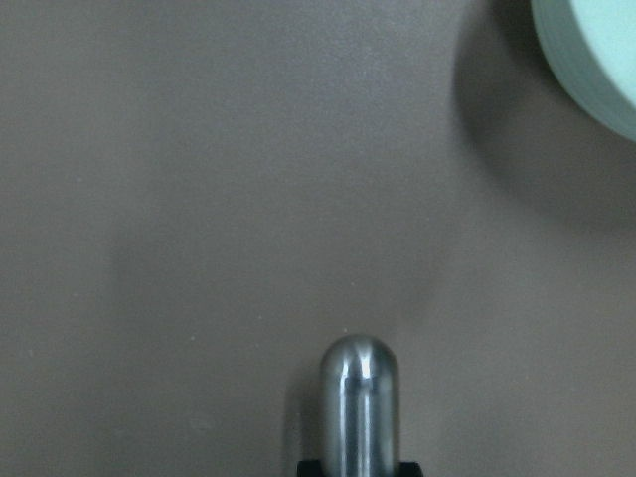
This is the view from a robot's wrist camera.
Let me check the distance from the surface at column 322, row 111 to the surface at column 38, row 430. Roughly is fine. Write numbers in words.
One hundred seventy millimetres
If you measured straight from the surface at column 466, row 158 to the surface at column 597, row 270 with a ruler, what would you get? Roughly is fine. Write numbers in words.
Seventy-four millimetres
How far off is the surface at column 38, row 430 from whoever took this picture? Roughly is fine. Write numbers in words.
One hundred eighty-two millimetres
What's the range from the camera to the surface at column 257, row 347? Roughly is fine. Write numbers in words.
One hundred eighty-six millimetres
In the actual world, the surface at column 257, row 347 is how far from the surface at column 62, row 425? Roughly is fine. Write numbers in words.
Eighty-four millimetres
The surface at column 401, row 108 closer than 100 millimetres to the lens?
No
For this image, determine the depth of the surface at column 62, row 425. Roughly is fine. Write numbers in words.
One hundred eighty-three millimetres
